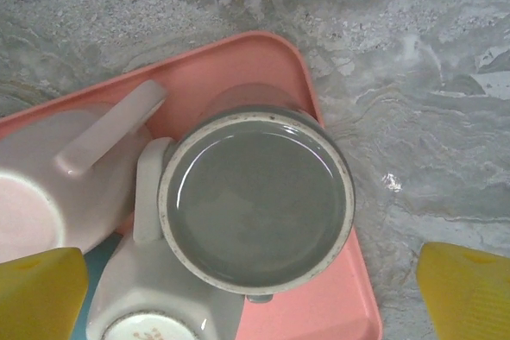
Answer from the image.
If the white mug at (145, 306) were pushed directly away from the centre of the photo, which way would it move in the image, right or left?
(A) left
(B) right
(A) left
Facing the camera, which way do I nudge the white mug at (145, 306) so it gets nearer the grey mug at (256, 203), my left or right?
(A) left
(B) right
(A) left
